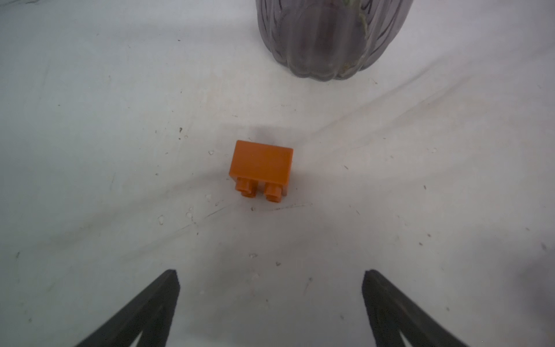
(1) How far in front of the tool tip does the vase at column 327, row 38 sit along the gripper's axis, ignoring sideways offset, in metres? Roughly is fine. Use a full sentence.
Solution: Along the tool axis, the vase at column 327, row 38 sits beyond the tool tip by 0.08 metres.
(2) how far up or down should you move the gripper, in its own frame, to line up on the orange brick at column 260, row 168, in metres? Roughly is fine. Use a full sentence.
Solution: The up/down offset of the orange brick at column 260, row 168 from the tool axis, in the gripper's own frame, is 0.04 metres up.
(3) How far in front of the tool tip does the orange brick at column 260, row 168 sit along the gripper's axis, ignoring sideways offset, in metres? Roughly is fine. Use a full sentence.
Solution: Along the tool axis, the orange brick at column 260, row 168 sits beyond the tool tip by 0.03 metres.
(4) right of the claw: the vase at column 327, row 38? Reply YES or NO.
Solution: YES
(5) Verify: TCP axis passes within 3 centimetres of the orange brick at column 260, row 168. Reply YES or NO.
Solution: NO
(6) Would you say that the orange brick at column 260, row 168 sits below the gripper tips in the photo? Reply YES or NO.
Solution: NO.
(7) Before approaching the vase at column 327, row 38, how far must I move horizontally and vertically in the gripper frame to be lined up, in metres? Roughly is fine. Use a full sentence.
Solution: Aligning the claw with the vase at column 327, row 38 in the end effector's frame takes 0.03 metres right and 0.10 metres up.
